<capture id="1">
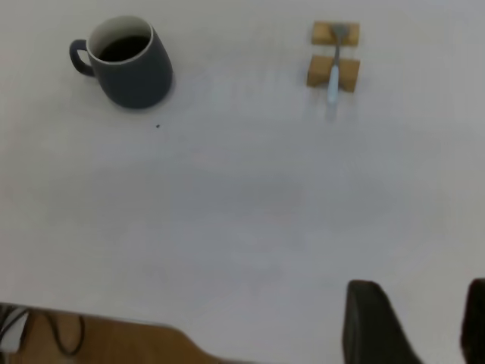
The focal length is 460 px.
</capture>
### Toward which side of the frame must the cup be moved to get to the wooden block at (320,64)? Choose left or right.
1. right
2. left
1

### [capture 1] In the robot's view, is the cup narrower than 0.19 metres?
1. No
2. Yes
2

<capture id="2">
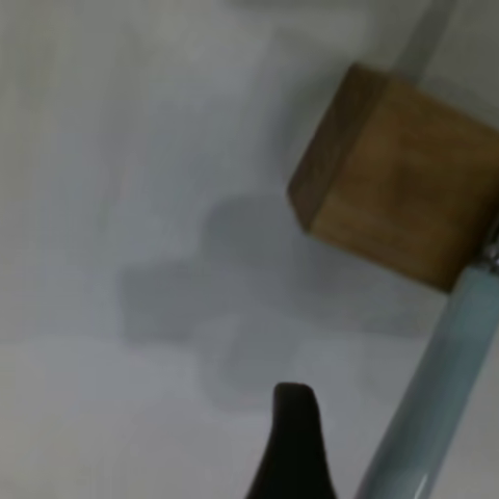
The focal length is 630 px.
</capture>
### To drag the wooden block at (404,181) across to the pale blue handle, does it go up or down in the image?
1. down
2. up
1

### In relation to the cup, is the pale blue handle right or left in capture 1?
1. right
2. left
1

